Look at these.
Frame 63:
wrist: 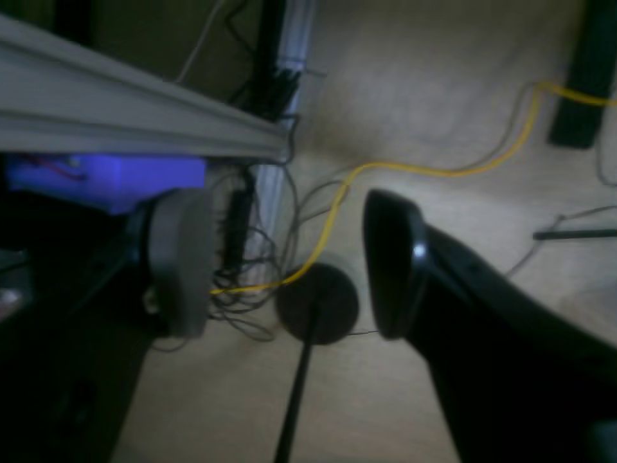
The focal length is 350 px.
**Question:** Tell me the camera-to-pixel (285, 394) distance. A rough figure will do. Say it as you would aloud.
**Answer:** one hundred centimetres

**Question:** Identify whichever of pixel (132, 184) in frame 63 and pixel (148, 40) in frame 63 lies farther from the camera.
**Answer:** pixel (148, 40) in frame 63

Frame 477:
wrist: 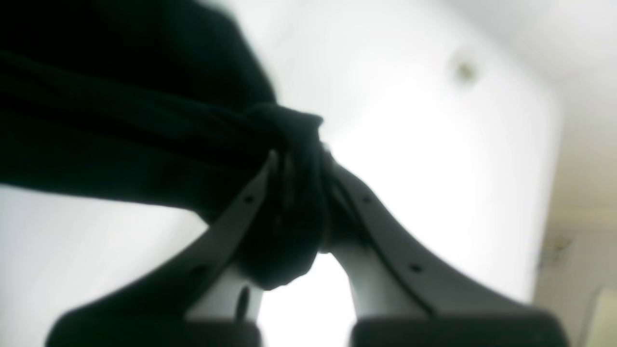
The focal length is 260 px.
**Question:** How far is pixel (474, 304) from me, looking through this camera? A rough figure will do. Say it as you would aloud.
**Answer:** five centimetres

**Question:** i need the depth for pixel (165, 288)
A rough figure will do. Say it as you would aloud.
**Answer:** five centimetres

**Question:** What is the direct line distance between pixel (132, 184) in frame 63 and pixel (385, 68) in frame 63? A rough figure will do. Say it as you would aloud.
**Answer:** seventy centimetres

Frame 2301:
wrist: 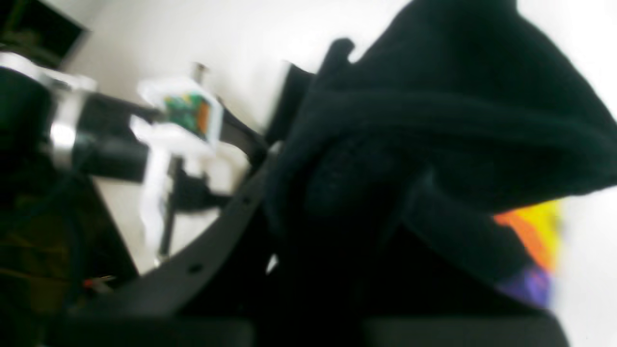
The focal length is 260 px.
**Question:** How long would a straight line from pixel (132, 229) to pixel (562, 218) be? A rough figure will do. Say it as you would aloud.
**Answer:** forty-six centimetres

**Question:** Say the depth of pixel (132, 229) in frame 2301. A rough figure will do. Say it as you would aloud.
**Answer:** thirty-six centimetres

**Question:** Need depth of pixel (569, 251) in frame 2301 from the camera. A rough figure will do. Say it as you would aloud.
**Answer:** seventeen centimetres

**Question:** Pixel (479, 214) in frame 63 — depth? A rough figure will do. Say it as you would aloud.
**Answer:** eighty-four centimetres

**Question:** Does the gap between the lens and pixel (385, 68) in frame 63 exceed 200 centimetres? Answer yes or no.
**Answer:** no

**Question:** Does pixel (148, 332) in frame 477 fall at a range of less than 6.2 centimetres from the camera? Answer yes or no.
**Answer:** yes

